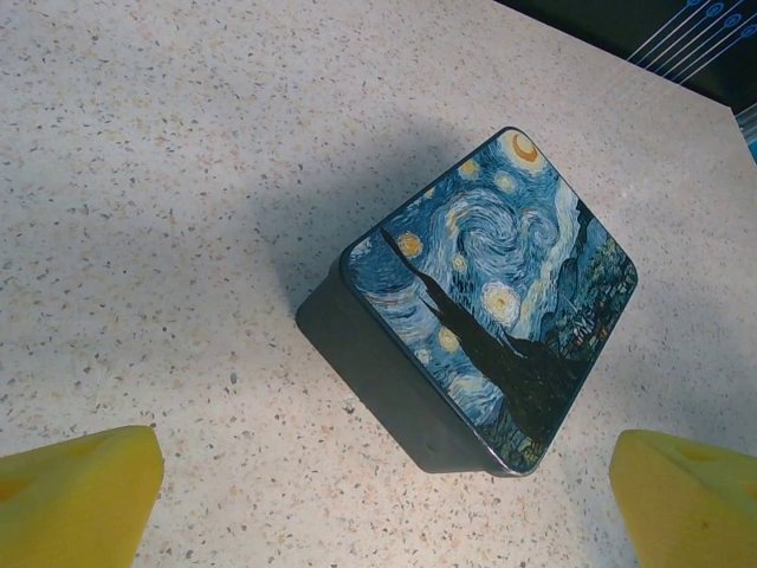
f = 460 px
My fingers vs the blue-and-yellow swirl-painted tin at pixel (491, 297): how far apart, left to right? Answer in a sentence.
Answer:
The TCP must translate sideways to align with the blue-and-yellow swirl-painted tin at pixel (491, 297), by 5.2 cm right.
What is the depth gap between the gripper fingertips and the blue-and-yellow swirl-painted tin at pixel (491, 297), along the approach direction only? Answer in a sentence.
Answer:
To be level with the blue-and-yellow swirl-painted tin at pixel (491, 297), the gripper must still advance 13.2 cm.
